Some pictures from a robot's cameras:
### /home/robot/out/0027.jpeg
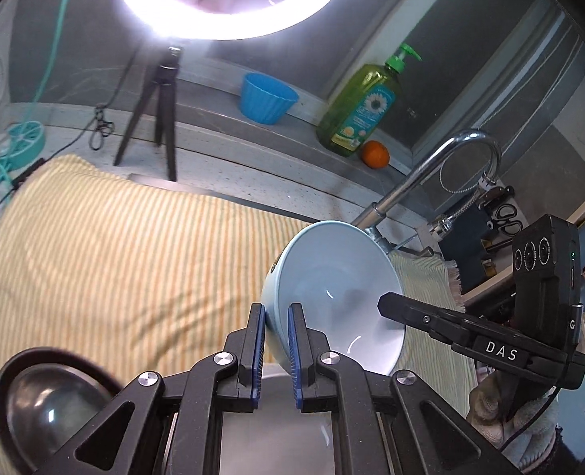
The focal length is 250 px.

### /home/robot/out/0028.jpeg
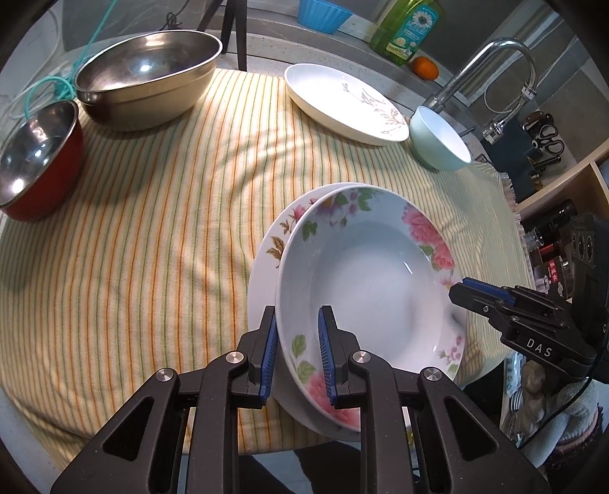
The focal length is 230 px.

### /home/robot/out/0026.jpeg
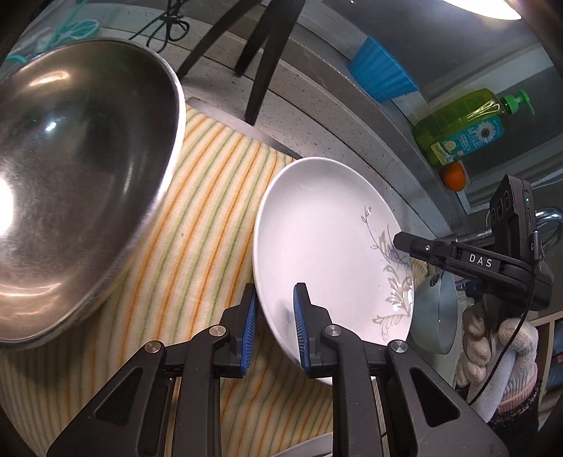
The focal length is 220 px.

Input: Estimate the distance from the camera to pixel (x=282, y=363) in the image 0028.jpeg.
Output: around 11.3 cm
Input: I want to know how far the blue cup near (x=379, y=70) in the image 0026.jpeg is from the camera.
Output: around 20.7 cm
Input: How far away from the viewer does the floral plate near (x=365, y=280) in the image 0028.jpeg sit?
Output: around 16.9 cm
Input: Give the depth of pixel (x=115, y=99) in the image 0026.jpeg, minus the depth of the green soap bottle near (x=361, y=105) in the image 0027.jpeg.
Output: -33.5 cm
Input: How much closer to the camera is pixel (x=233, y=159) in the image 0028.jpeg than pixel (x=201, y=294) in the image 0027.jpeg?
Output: 6.3 cm
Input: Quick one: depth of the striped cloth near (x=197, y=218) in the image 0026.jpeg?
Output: around 13.2 cm
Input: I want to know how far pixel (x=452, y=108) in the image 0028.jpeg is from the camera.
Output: around 44.6 cm
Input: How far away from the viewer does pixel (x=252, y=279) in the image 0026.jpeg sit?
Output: around 14.0 cm
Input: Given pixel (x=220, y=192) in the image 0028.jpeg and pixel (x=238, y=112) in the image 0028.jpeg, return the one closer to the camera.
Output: pixel (x=220, y=192) in the image 0028.jpeg
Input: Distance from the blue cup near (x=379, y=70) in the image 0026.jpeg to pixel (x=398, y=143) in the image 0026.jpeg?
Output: around 13.0 cm
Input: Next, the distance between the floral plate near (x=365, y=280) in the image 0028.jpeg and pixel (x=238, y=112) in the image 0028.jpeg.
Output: around 20.7 cm
